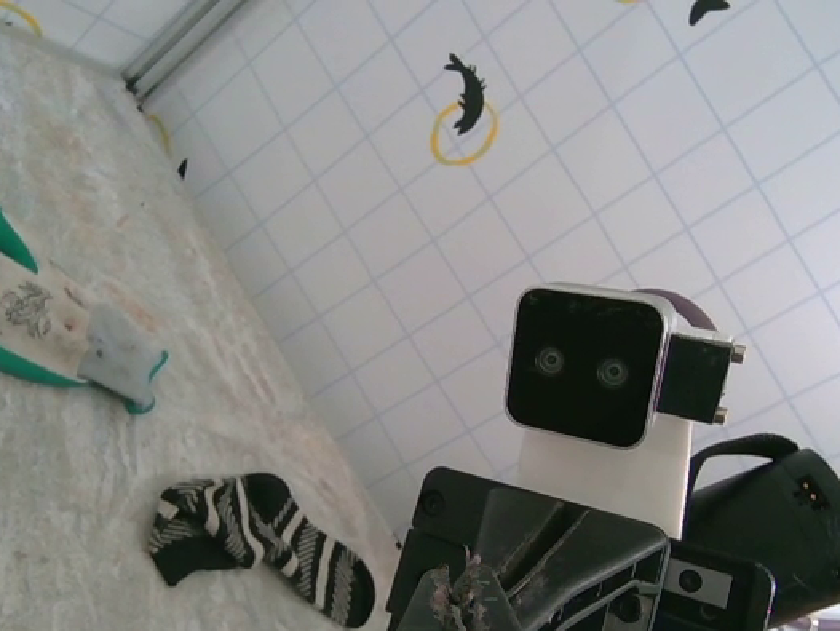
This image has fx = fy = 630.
- Measured against the green-and-white glove at (31, 312), does the black-and-white striped sock at (257, 547) sit left or right in the frame?
[A] right [B] left
- [A] right
- Does the gripper undershoot the green-and-white glove at (31, 312) with its fingertips when it advances 30 in in its pointing direction?
[A] No [B] Yes
- [A] No
- To drag the black-and-white striped sock at (257, 547) across to the green-and-white glove at (31, 312), does it go up or down in the image?
[A] up [B] down
- [A] up
